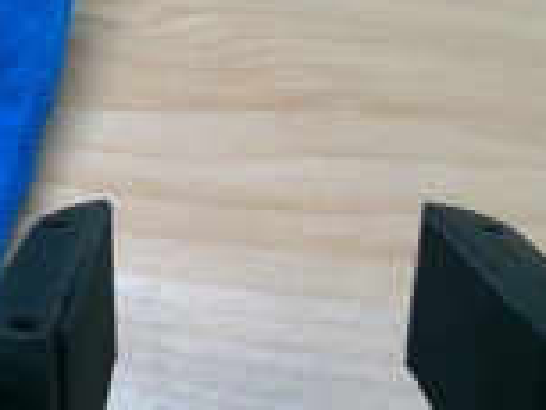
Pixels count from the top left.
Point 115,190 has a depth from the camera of 16.5 centimetres.
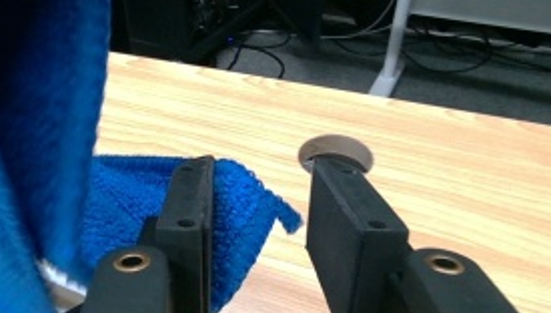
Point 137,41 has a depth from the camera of 159.4 centimetres.
